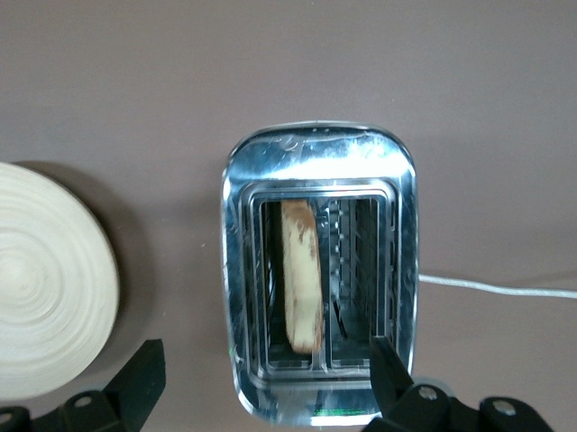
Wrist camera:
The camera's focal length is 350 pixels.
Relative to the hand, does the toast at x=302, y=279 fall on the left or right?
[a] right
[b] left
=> [a]
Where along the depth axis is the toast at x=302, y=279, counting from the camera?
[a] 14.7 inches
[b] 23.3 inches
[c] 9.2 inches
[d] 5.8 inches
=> [c]
